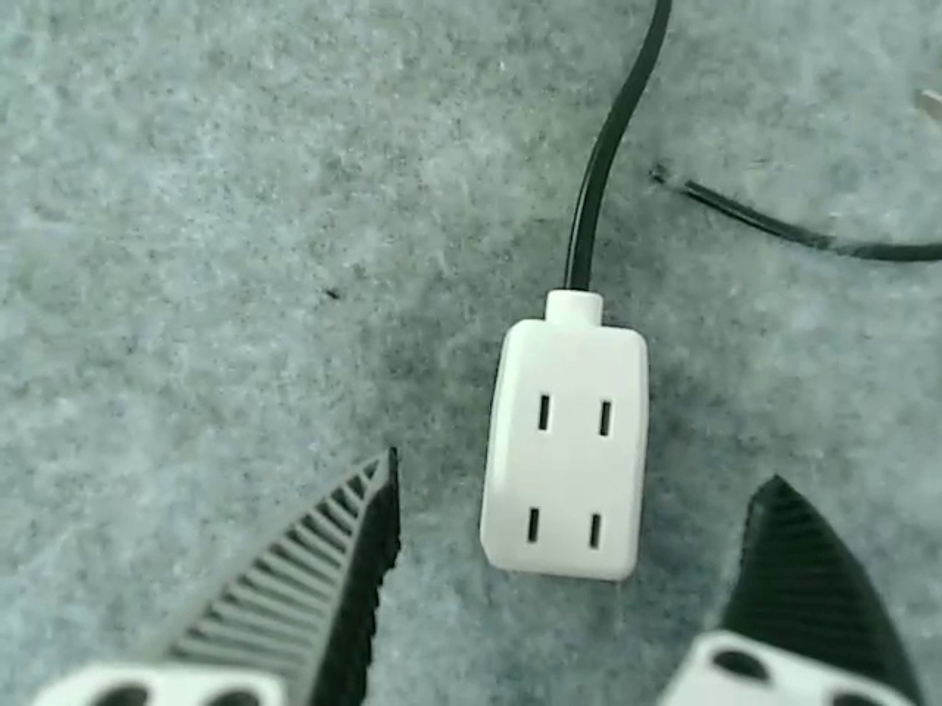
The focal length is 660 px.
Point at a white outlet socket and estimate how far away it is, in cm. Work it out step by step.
Location: (567, 449)
Edge pixels: (555, 573), (583, 291)
Apparent span = sqrt((583 - 555)**2 + (573 - 291)**2) = 283 px
Real span ~ 5.3 cm
Depth = focal length * real span / apparent span = 660 * 5.3 / 283 = 12.4 cm
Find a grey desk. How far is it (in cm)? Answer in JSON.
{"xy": [193, 221], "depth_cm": 15.1}
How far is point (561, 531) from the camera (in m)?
0.120
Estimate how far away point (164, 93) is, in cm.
15.2
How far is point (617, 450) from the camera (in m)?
0.122
